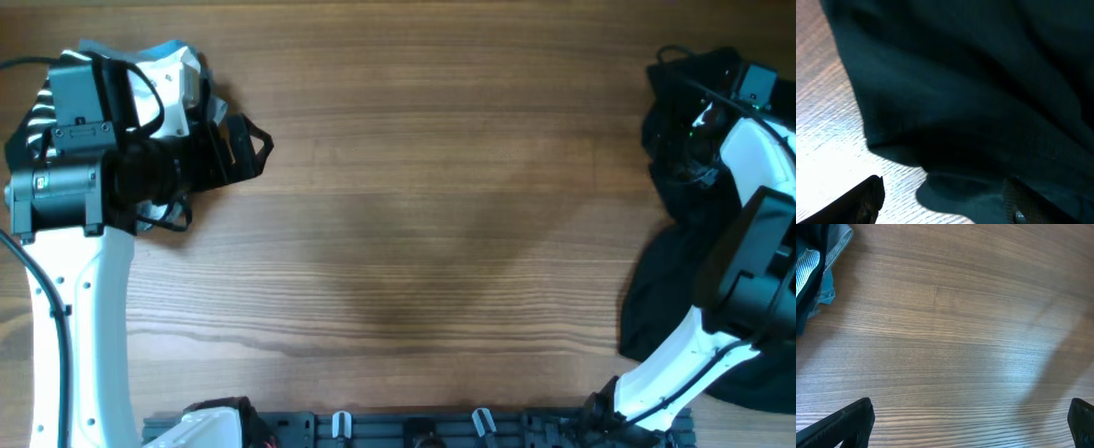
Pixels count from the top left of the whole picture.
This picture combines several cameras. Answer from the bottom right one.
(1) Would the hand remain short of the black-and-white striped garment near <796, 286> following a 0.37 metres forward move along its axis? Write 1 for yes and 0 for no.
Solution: 0
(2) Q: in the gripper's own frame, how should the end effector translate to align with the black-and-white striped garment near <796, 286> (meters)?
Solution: 0.199 metres left, 0.024 metres up.
